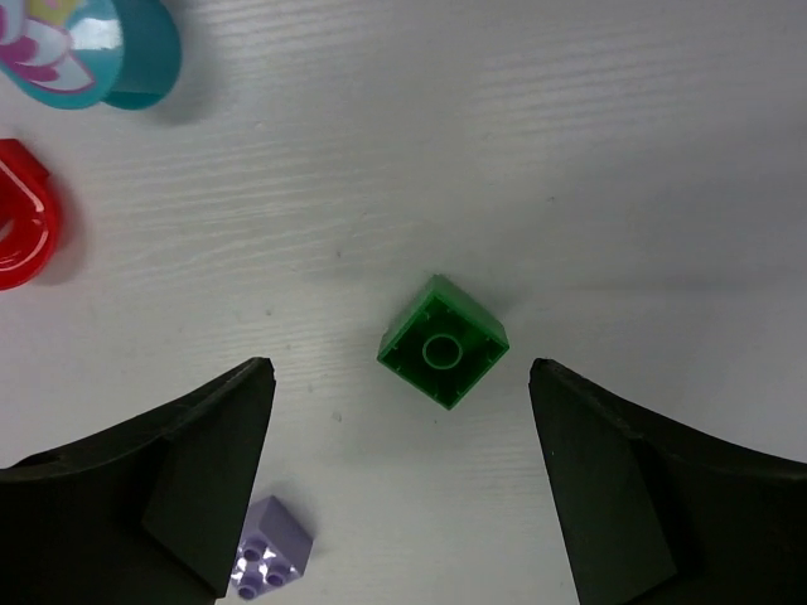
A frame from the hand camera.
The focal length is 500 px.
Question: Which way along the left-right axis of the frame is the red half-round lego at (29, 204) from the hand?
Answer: left

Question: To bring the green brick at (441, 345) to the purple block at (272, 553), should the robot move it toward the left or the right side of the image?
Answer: left

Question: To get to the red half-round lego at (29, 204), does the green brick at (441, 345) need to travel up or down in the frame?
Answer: up

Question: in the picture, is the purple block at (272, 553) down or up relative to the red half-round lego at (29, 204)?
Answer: down

